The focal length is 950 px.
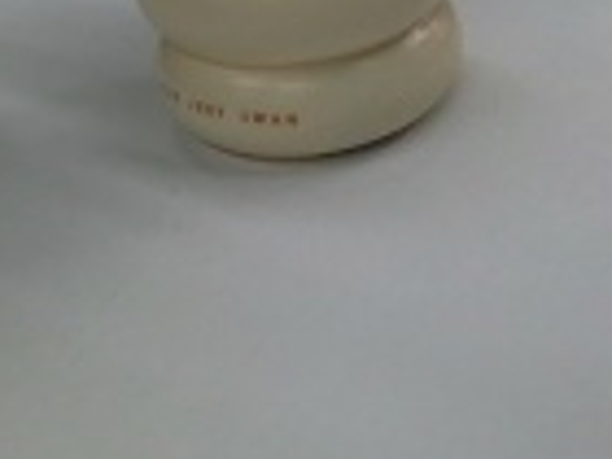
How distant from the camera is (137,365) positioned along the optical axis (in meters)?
0.238

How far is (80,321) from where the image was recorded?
0.834 ft

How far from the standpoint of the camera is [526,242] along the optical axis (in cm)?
25.8

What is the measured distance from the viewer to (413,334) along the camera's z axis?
0.769ft

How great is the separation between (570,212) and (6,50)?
0.251 meters

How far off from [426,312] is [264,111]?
0.085 meters

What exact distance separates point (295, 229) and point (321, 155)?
0.123ft

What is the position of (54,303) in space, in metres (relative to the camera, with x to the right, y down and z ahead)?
(-0.069, 0.021, 0.262)

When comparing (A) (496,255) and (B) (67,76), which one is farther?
(B) (67,76)

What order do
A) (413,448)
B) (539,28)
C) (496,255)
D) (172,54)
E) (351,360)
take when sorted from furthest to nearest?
(539,28) → (172,54) → (496,255) → (351,360) → (413,448)

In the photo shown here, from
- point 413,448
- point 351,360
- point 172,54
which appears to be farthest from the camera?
point 172,54

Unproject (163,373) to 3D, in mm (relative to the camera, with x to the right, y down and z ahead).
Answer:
(-35, 36, 235)

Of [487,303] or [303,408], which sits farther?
[487,303]

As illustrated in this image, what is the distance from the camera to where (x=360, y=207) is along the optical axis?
28.0 cm

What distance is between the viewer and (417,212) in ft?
0.902

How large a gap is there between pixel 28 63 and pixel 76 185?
10.3 centimetres

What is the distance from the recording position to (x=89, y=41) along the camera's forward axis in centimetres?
39.7

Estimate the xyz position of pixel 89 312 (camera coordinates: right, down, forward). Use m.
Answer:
(-0.059, 0.023, 0.257)

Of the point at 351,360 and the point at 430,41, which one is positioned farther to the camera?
the point at 430,41

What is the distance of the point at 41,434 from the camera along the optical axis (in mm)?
223

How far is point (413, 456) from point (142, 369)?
73mm

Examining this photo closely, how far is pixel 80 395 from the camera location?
232 millimetres

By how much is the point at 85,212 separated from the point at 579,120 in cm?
15.9
